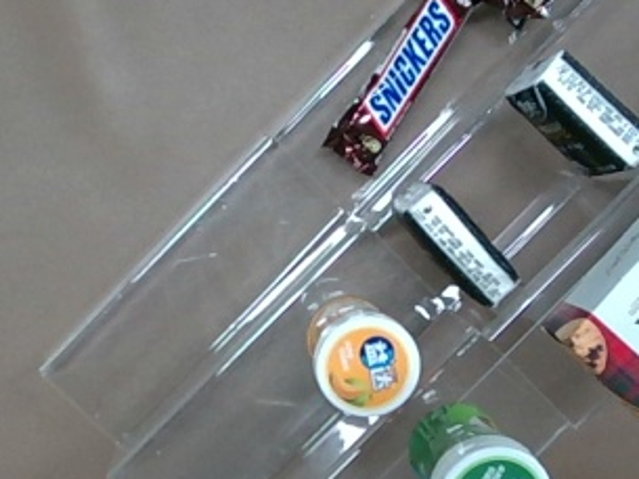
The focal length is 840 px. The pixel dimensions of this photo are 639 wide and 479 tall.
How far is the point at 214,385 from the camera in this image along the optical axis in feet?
1.89

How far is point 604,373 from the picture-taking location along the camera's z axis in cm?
42.6

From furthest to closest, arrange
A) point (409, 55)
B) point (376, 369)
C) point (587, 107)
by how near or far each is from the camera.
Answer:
1. point (409, 55)
2. point (587, 107)
3. point (376, 369)

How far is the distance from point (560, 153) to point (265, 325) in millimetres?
233

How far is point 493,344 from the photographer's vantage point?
0.57 m

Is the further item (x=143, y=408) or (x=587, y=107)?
(x=143, y=408)

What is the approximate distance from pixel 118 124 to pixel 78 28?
69mm

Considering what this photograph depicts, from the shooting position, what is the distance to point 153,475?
0.58 meters

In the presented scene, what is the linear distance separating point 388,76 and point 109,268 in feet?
0.75

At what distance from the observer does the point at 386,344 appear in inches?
15.30

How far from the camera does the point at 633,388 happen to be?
1.380ft

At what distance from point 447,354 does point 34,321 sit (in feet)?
0.95

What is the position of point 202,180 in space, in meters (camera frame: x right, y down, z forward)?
(-0.081, -0.040, 0.576)

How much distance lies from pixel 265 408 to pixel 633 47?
0.36 meters

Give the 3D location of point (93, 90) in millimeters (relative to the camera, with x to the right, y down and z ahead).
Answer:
(-155, -102, 568)

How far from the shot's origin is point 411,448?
45.2 centimetres

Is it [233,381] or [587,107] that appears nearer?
[587,107]

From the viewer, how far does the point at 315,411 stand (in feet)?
1.91

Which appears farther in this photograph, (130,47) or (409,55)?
(130,47)

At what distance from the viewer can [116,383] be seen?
1.893 ft

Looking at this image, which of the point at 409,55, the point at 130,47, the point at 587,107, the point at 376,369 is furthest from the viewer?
the point at 130,47

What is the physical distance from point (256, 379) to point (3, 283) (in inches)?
7.42

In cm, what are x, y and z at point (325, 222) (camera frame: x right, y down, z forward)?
(0.4, -1.1, 57.8)
